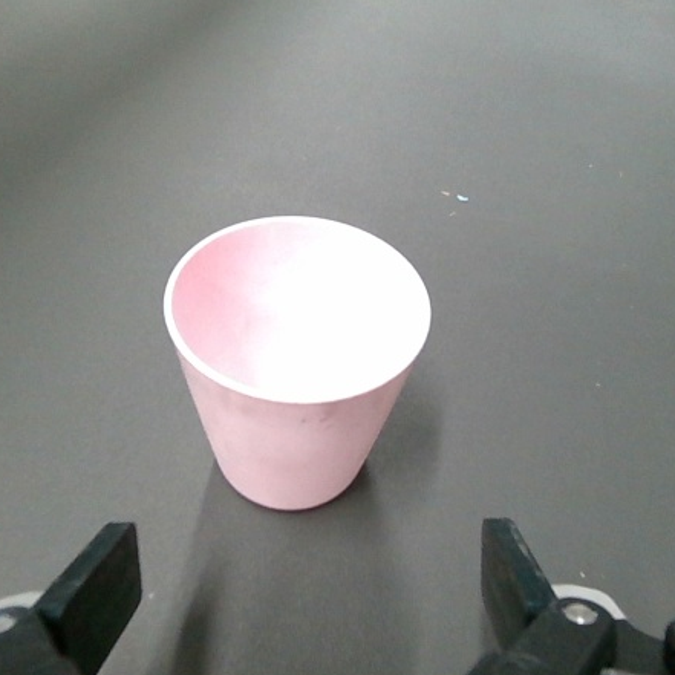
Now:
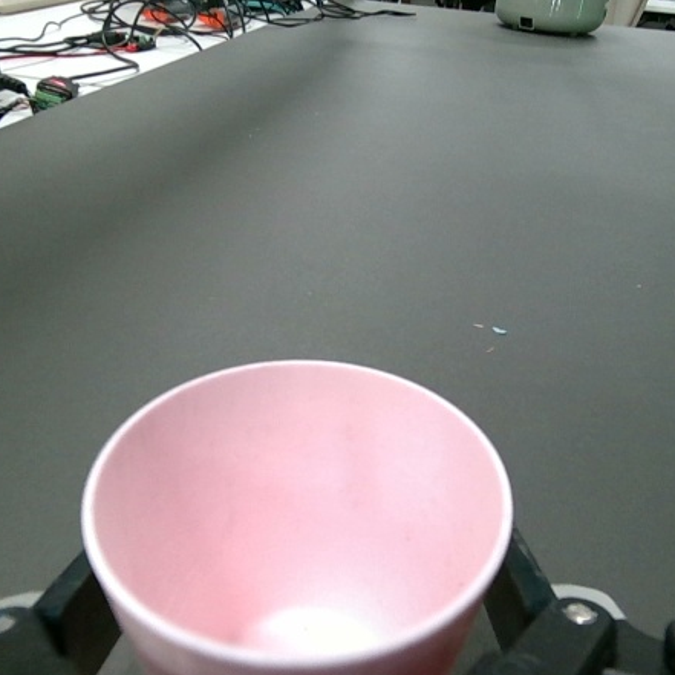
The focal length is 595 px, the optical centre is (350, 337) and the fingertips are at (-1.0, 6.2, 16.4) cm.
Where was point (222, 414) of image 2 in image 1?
[242, 255]
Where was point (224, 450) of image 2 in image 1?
[242, 281]
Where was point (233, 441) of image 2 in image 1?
[249, 276]
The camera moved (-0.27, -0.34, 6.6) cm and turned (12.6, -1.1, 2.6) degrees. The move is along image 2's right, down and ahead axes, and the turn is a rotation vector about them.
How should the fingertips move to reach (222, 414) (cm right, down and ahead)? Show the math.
Same point in image 1: (242, 255)
Lens distortion: small
With the camera's turn undone = (242, 255) rotated by (-12.6, 1.1, -2.6) degrees = (254, 391)
Parallax in x = 254 - 222 = 32 px
Pixels from centre = 254 - 350 = -96 px
Depth = (focal length * move right - pixels from centre * move ahead) / parallax = (595 * (-0.27) - (-96) * 6.6) / 32 = (-160.65 - (-633.6)) / 32 = 472.95 / 32 = 14.8 cm
Right of the camera = (x - centre x) * depth / focal length = (222 - 350) * 14.8 / 595 = -3.2 cm
Down from the camera = (y - centre y) * depth / focal length = (414 - 337) * 14.8 / 595 = 1.9 cm
From the fingertips = (right, down, depth) - fingertips = (-3.2, 1.9, 14.8) - (-1.0, 6.2, 16.4) = (-2.2, -4.3, -1.6) cm
Would closing now pinch that exact spot? no
